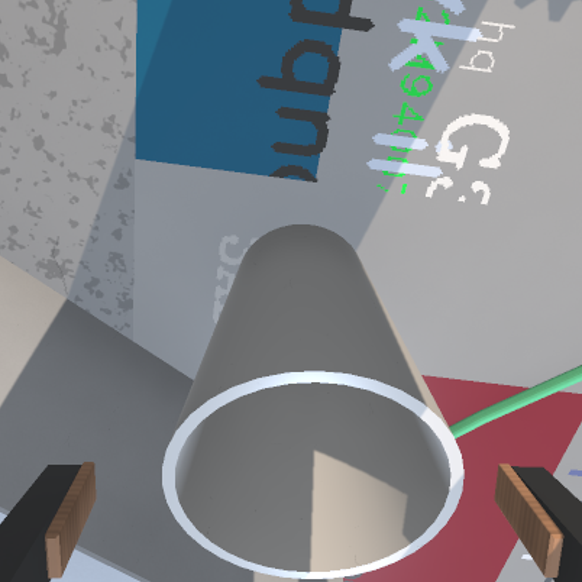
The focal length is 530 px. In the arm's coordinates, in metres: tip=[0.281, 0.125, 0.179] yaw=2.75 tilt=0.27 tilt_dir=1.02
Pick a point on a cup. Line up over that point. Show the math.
Cup: at (310, 442)
Spot straight below the gripper: (292, 255)
Gap right in the image ≈ 0.007 m
Gap up in the image ≈ -0.040 m
Image right, in the arm's axes = (cos(yaw), sin(yaw)) = (cos(2.75), sin(2.75)) = (-0.924, 0.382)
Image up, in the arm's axes = (-sin(yaw), cos(yaw)) = (-0.382, -0.924)
Move = gap right × image right + gap up × image up = 0.007 × (-0.924, 0.382) + (-0.040) × (-0.382, -0.924) = (0.009, 0.040) m
New position = tip + move = (0.281, 0.125) + (0.009, 0.040) = (0.290, 0.165) m
Distance to move = √(0.009² + 0.040²) = 0.041 m
Lined up already (within 0.02 m)? 0.041 ≥ 0.02, so no
